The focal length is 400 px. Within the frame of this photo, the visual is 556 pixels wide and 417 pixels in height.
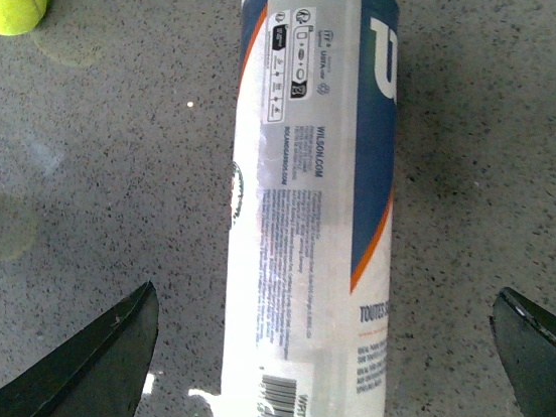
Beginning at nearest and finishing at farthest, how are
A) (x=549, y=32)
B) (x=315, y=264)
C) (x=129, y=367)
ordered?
1. (x=129, y=367)
2. (x=315, y=264)
3. (x=549, y=32)

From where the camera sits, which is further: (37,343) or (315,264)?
(37,343)

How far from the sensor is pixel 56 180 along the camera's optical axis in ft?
1.03

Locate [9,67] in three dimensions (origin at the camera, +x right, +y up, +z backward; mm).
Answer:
(-232, 121, -346)

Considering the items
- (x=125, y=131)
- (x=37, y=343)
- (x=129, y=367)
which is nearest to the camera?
(x=129, y=367)

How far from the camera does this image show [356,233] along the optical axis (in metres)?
0.15

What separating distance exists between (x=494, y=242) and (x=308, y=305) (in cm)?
10.2

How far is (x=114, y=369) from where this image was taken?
8.0 centimetres

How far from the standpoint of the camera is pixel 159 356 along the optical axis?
0.27m

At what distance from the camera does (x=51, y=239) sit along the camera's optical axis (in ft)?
1.02

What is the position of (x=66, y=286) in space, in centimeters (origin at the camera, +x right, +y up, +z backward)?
(-15.9, -5.9, -30.3)

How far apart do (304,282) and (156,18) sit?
9.09 inches

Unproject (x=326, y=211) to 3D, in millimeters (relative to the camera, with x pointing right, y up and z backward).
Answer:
(19, -1, -153)

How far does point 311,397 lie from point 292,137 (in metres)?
0.10

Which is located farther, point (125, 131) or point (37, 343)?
point (37, 343)

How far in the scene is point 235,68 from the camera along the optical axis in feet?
0.84

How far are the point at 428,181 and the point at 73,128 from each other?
0.26m

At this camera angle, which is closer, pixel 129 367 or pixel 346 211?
pixel 129 367

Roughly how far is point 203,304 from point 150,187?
0.290 ft

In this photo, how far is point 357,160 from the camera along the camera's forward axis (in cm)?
15.6

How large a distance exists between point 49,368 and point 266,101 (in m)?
0.12

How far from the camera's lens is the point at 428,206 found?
203mm

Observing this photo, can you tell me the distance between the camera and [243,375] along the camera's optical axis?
0.16m
